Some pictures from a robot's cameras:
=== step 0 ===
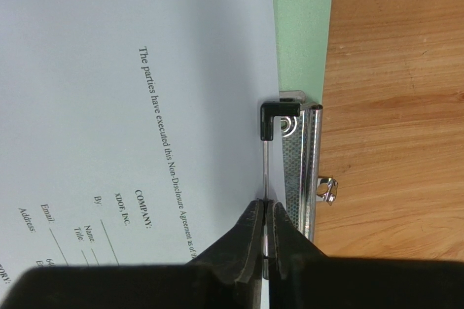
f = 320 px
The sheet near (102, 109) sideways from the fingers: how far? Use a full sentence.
In the left-right direction, the sheet near (102, 109) is displaced from the claw by 6.3 cm left.
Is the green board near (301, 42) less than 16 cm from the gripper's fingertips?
yes
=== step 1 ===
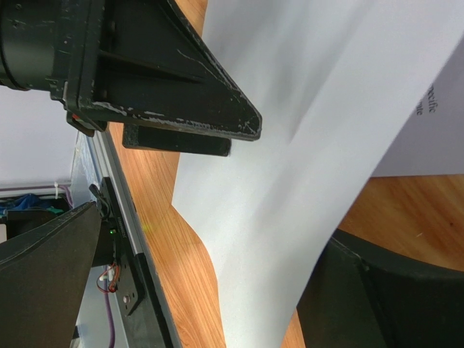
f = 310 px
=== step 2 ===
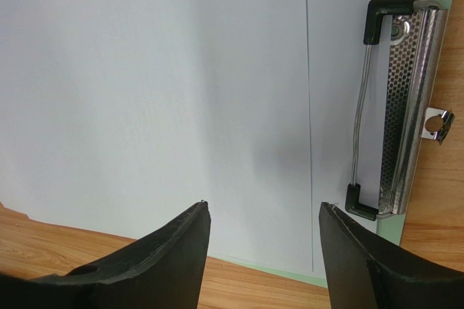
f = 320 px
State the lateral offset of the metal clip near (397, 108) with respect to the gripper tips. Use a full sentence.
Compared with the fingertips, the metal clip near (397, 108) sits off to the side by 5.6 cm right.
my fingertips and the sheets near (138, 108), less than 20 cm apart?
yes
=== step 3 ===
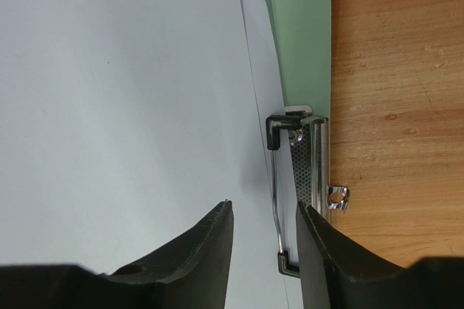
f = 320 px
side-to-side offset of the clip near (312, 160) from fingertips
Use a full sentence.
With respect to the gripper tips, the lateral displacement of the clip near (312, 160) is 2.3 cm right.
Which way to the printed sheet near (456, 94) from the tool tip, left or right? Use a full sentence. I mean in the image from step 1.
In the photo, the printed sheet near (456, 94) is found to the right of the gripper.
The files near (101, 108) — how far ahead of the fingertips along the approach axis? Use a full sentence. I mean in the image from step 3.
Ignoring sideways offset, the files near (101, 108) are ahead of the fingertips along the tool axis by 4.1 cm.
